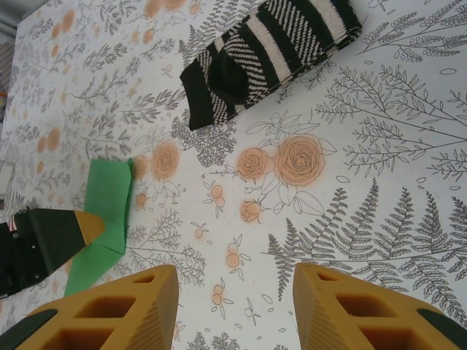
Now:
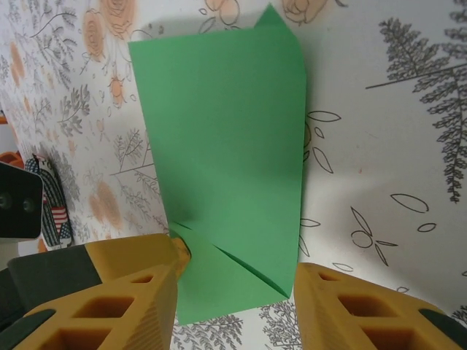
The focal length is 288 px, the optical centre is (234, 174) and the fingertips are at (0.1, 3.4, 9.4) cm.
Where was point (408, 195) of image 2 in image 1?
[267, 296]
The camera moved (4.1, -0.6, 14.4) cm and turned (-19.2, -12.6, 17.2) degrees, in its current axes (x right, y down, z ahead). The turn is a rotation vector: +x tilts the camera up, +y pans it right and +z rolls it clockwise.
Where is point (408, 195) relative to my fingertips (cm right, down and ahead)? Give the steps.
Match in image 1: (267, 296)
Lens distortion: small
Corrected for the turn = (267, 296) rotated by (19.2, 12.6, -17.2) degrees = (349, 174)
Disparity in x = 349 − 408 = -59 px
Pixels from centre = 349 − 234 = 115 px
Depth = (focal length × move right − pixels from centre × move ahead) / disparity = (288 × 4.1 − 115 × 14.4) / (-59) = (1180.8 − 1656) / (-59) = -475.2 / (-59) = 8.1 cm
Right of the camera = (x − centre x) × depth / focal length = (408 − 234) × 8.1 / 288 = 4.9 cm
Down from the camera = (y − centre y) × depth / focal length = (195 − 174) × 8.1 / 288 = 0.6 cm
Offset = (right, down, depth) − fingertips = (4.9, 0.6, 8.1) − (0.1, 3.4, 9.4) = (4.8, -2.8, -1.3) cm
Between the fingers? no
